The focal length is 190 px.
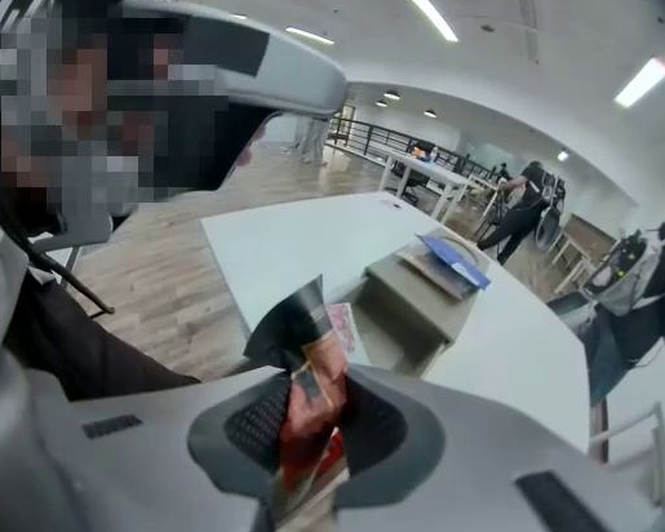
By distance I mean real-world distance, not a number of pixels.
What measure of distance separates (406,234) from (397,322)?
27.5 cm

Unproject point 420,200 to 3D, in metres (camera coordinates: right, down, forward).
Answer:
(1.524, -1.126, 3.150)

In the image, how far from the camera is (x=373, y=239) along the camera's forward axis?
393 millimetres

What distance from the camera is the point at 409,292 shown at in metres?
0.191

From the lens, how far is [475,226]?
2.955 meters

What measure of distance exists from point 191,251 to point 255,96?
1504 mm

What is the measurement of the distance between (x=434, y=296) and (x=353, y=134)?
5.957 m

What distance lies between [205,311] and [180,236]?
79.9 centimetres

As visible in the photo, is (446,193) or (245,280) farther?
(446,193)

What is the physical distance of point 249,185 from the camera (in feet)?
7.571

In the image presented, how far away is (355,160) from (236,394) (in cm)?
525.2

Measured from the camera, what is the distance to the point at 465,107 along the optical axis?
3.382 metres

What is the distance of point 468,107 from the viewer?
10.969 feet

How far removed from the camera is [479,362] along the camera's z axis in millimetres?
221

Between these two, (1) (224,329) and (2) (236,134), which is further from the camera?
(1) (224,329)

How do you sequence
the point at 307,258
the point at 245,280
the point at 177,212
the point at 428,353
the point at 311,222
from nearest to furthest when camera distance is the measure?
the point at 428,353 → the point at 245,280 → the point at 307,258 → the point at 311,222 → the point at 177,212

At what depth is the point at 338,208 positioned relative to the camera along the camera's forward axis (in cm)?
46.6

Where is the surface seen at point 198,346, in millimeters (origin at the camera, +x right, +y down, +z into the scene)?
(-641, 389, 781)

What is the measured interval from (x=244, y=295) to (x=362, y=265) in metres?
0.188

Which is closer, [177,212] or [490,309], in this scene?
[490,309]

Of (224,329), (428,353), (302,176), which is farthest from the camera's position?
(302,176)

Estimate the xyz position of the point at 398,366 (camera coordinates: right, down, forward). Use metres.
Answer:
(0.070, 0.106, 0.189)

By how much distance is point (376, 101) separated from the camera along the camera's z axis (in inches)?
174.77
